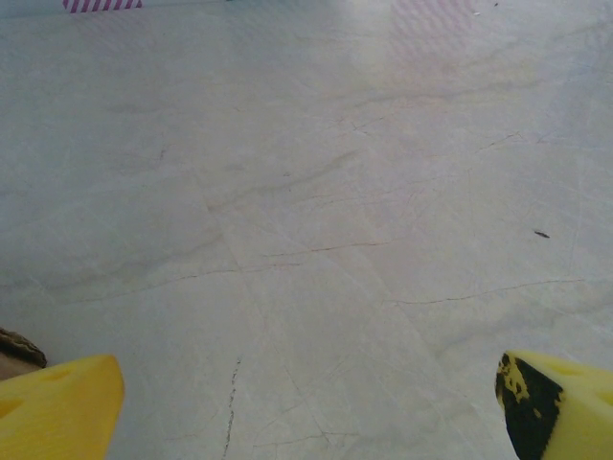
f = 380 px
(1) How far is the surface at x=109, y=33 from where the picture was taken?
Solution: 36.6 cm
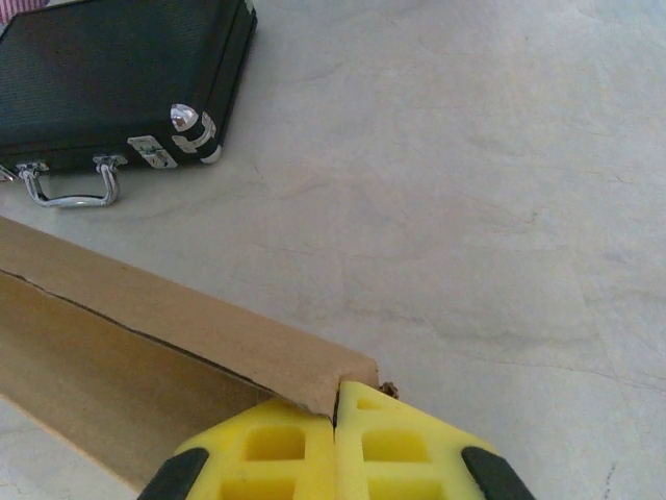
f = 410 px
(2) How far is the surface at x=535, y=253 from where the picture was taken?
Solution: 26.8 cm
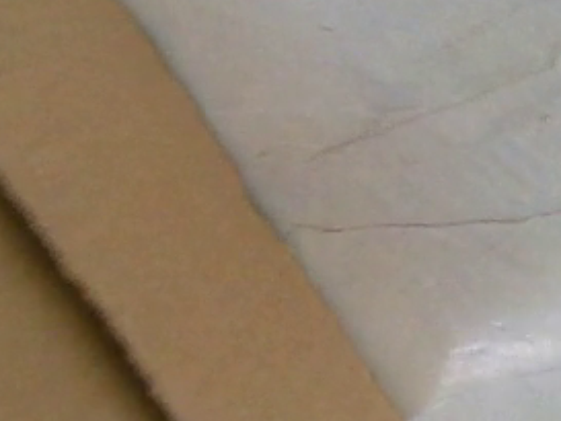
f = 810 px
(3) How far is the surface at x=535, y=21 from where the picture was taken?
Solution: 13.7 cm
